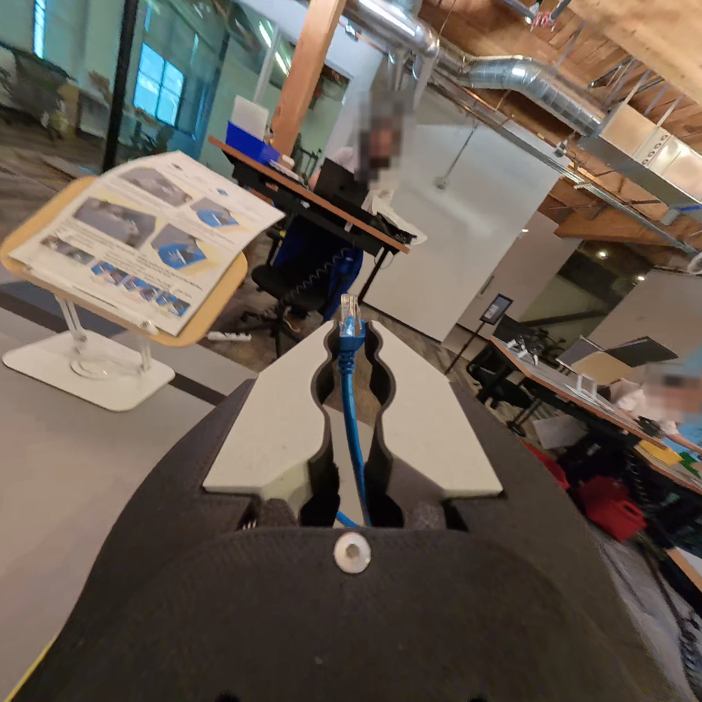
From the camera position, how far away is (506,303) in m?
2.945

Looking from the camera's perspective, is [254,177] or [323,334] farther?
[254,177]

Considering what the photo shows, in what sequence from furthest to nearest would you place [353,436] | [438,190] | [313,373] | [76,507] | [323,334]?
[438,190] → [76,507] → [353,436] → [323,334] → [313,373]

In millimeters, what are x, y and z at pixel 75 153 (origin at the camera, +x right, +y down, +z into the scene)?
(-3844, -2752, 4109)

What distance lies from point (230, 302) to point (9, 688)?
2.647 metres

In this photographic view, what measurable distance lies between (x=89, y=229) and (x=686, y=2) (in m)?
3.766

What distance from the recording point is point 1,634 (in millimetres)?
284

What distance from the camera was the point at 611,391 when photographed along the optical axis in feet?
7.921

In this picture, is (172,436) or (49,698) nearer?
(49,698)

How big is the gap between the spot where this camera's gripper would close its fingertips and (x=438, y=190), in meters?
4.797

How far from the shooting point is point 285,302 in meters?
1.871

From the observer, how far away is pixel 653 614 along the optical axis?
188.3 cm

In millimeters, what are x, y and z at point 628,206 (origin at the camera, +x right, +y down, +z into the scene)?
(3653, -1905, 3879)

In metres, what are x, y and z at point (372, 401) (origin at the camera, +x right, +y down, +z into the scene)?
(0.176, 0.418, 2.430)

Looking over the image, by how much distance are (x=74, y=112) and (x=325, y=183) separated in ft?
17.677

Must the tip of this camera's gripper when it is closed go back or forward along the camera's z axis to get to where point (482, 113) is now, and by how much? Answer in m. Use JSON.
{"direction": "forward", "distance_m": 3.344}

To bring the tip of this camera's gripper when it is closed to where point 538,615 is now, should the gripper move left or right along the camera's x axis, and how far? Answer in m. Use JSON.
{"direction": "right", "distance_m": 0.027}

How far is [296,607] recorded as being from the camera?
43 mm

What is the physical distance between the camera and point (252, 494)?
6.3 cm

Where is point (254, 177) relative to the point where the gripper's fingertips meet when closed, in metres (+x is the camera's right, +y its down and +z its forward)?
(-0.533, -0.939, 1.471)

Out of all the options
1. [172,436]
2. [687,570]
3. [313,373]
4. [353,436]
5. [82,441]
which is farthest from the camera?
[687,570]

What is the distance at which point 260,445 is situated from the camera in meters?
0.072

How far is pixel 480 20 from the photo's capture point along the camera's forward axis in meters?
2.975

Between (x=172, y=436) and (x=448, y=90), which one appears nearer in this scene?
(x=172, y=436)

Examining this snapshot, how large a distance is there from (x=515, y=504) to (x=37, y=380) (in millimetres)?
733

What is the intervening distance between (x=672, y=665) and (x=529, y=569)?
286.1 cm

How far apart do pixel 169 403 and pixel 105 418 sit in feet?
0.348
